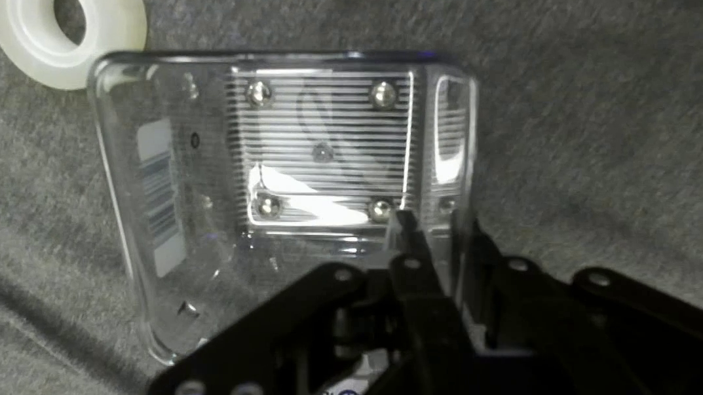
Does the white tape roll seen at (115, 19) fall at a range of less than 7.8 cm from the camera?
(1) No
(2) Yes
1
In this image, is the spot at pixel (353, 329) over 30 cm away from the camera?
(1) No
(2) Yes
1
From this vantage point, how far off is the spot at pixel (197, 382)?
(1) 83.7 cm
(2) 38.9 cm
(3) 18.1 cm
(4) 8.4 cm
4
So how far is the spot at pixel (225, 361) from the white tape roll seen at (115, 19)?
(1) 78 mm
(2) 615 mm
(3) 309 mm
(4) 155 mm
4
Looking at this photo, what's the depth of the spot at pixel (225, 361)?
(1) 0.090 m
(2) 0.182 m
1
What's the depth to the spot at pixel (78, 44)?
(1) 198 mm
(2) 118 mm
1
